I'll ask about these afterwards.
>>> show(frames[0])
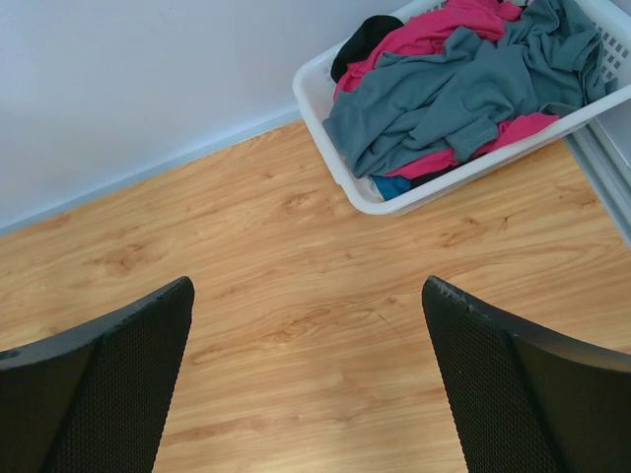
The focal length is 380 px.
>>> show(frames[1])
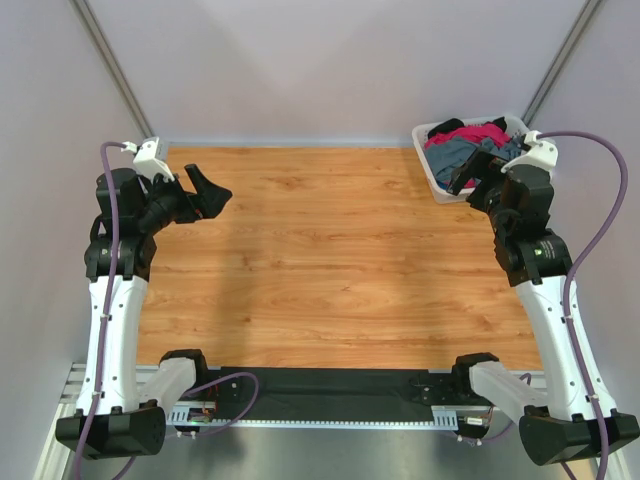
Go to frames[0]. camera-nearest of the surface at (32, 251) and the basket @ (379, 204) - the basket @ (379, 204)
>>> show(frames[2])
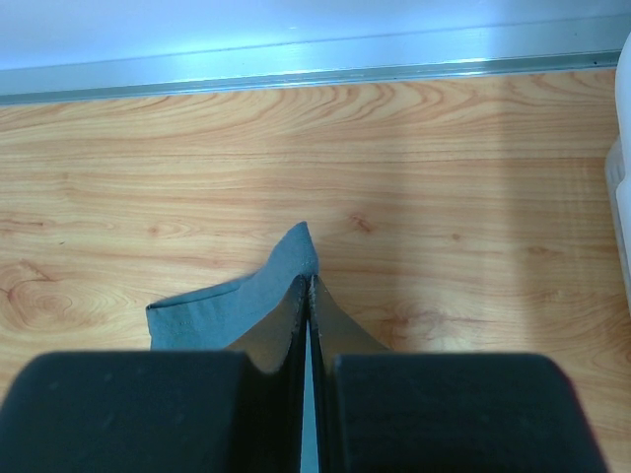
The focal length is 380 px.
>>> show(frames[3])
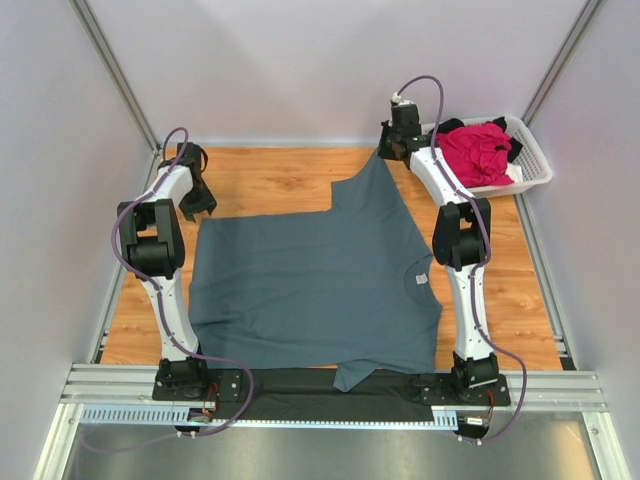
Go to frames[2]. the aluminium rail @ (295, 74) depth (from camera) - 26 cm
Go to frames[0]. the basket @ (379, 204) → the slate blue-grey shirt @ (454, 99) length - 14 cm
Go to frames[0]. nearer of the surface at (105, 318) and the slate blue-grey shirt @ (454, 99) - the surface at (105, 318)
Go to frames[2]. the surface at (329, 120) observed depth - 24 cm
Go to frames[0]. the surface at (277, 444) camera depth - 45 cm
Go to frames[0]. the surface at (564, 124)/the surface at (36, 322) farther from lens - the surface at (36, 322)
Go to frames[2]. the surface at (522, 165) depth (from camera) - 22 cm
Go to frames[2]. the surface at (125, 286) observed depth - 28 cm
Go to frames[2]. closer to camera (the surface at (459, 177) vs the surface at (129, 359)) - the surface at (129, 359)
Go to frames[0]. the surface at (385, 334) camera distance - 46 cm
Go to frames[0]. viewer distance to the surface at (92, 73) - 52 cm
